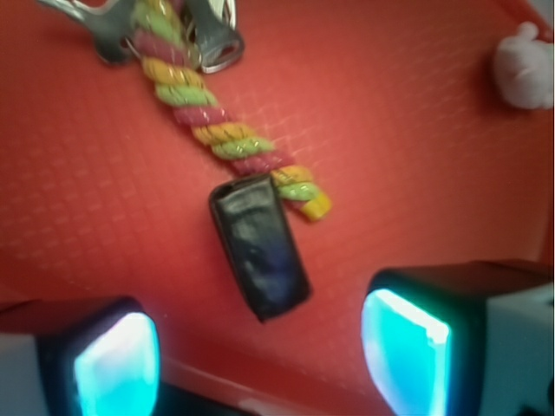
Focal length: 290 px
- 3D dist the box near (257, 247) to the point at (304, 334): 63 mm
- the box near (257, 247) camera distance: 100 mm
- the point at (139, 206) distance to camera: 126 mm
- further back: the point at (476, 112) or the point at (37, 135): the point at (476, 112)
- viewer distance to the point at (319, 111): 140 mm
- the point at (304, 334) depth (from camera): 136 mm
